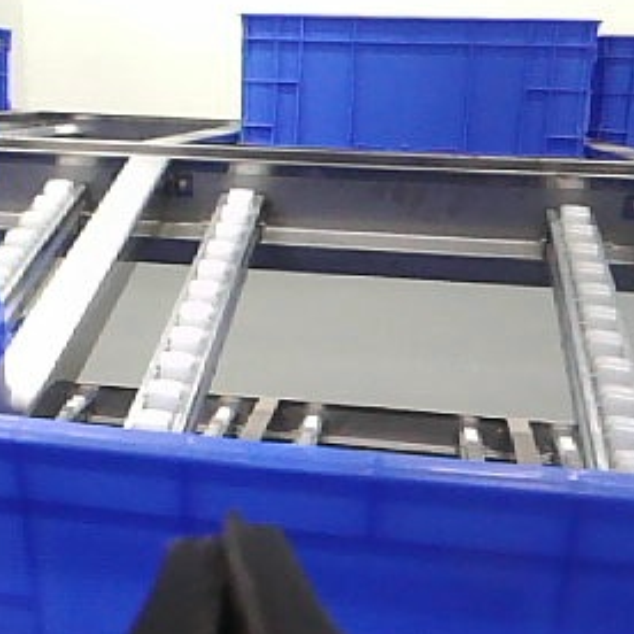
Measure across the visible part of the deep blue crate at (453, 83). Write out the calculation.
True size ≈ 42.6 cm
Edges: (245, 82), (589, 89)
Size in the image = √((589 - 245)² + (89 - 82)²) = 344 px
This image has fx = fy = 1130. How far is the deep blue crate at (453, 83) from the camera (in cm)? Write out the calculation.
Distance from the camera = focal length · true size / size in the image = 1130 · 42.6 / 344 = 139.9 cm
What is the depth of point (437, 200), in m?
1.070
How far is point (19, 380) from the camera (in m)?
0.729
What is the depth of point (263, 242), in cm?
109.3
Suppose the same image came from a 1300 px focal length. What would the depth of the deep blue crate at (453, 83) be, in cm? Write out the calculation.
Distance from the camera = focal length · true size / size in the image = 1300 · 42.6 / 344 = 161.0 cm
